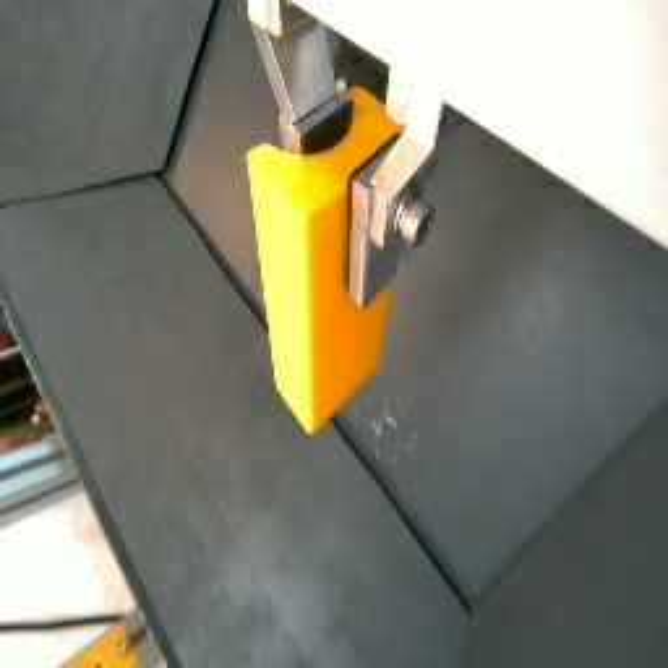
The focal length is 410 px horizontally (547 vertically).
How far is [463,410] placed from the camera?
336 mm

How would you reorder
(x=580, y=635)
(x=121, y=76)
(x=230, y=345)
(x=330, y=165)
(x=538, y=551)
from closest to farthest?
(x=330, y=165) → (x=580, y=635) → (x=538, y=551) → (x=230, y=345) → (x=121, y=76)

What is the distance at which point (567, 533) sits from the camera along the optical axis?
28.5 centimetres

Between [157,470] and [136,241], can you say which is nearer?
[157,470]

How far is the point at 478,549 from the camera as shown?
33.7cm

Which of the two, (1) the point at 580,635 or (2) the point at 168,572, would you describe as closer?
(1) the point at 580,635

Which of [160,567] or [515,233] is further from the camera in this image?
[160,567]

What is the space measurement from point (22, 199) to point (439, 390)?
1.765ft

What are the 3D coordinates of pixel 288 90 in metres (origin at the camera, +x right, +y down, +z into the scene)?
(-0.012, -0.059, 0.130)

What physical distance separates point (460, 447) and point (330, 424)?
0.399ft

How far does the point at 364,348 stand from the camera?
189mm

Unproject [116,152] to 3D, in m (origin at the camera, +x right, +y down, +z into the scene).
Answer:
(-0.257, -0.166, 0.493)

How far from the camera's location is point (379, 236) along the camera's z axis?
0.129m

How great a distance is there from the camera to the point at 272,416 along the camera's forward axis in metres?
0.399

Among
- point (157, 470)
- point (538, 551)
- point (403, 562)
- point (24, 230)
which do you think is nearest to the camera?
point (538, 551)

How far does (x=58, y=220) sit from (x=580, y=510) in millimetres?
586

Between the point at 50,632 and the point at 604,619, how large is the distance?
46.4 centimetres

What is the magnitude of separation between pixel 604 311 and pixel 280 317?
0.776 ft

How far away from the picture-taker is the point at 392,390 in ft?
1.211

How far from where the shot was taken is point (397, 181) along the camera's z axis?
11.8 cm

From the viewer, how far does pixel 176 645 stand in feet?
1.102

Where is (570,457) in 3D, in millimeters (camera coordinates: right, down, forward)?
(178, 68, 295)

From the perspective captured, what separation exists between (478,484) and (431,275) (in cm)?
13.5
